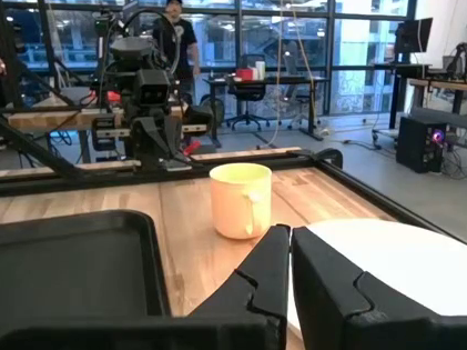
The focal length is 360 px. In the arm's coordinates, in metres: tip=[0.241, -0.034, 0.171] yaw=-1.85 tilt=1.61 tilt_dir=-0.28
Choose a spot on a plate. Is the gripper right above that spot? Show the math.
Plate: at (409, 268)
Spot straight below the gripper: below the image
Error right in the image ~ 0.160 m
Error up in the image ~ 0.286 m
Image right, in the arm's axes = (cos(yaw), sin(yaw)) = (cos(-1.85), sin(-1.85)) = (-0.276, -0.961)
Image up, in the arm's axes = (-sin(yaw), cos(yaw)) = (0.961, -0.276)
Move = error right * image right + error up * image up = 0.160 * (-0.276, -0.961) + 0.286 * (0.961, -0.276) = (0.231, -0.233) m
New position = tip + move = (0.241, -0.034) + (0.231, -0.233) = (0.472, -0.267) m
Length of the move = sqrt(0.231**2 + (-0.233)**2) = 0.328 m
Lined up (within 0.02 m)? 0.328 >= 0.02, so no
